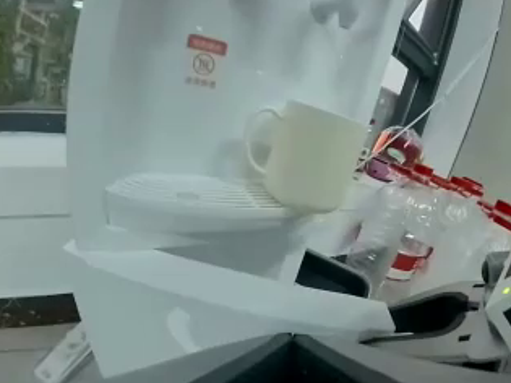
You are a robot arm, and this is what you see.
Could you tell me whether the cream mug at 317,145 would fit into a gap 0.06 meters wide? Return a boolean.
false

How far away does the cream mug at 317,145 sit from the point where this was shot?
Approximately 7.8 inches.

